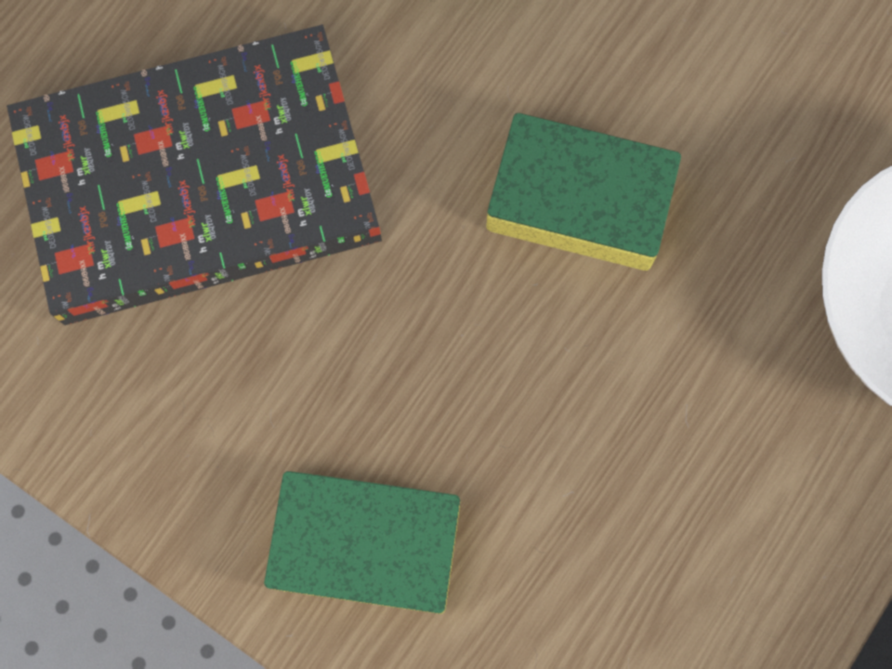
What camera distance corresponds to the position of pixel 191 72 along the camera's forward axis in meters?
0.805

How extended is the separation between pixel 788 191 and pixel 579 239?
152mm

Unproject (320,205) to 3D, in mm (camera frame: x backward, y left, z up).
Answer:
(-782, 80, 82)

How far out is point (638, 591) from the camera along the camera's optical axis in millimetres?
754

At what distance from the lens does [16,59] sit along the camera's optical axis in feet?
2.762

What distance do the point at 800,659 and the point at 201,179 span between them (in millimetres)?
478

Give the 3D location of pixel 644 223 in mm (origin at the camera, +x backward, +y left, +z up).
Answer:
(-772, -125, 70)

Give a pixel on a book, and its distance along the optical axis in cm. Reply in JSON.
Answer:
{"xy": [190, 175], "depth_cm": 78.8}

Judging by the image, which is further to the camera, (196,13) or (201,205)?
(196,13)

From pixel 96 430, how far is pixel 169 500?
6.6 cm

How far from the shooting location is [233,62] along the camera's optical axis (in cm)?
80.6

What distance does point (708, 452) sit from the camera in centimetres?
77.4

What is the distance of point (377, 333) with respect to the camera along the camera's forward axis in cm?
79.4

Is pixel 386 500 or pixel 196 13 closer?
pixel 386 500

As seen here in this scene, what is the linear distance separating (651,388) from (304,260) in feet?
0.788

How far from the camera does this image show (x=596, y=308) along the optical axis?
79.7 centimetres

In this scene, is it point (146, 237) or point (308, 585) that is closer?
point (308, 585)

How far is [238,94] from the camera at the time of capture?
80.1 centimetres
